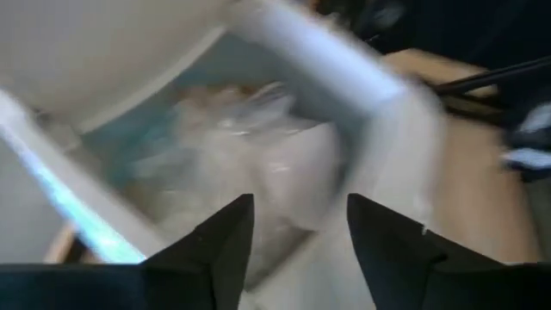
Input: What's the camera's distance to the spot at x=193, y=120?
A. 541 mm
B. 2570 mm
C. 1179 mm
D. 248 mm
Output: D
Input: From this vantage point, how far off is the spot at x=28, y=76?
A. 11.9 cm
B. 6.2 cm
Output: A
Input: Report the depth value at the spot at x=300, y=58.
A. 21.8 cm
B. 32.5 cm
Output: A
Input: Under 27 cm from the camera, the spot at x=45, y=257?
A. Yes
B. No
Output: B
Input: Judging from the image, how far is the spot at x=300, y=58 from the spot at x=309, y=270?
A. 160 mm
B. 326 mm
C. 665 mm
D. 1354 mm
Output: A
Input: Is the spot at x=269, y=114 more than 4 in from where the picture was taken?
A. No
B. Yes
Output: B
